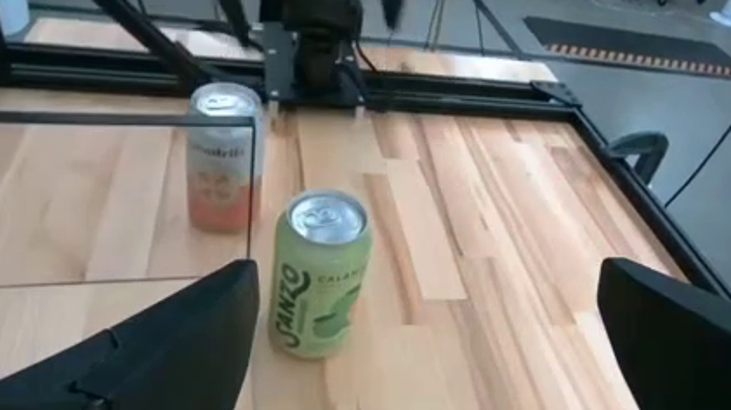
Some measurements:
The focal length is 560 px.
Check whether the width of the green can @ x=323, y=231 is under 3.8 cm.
nope
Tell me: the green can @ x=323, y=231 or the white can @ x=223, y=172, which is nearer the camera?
the green can
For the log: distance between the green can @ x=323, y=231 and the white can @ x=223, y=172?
14.0 cm
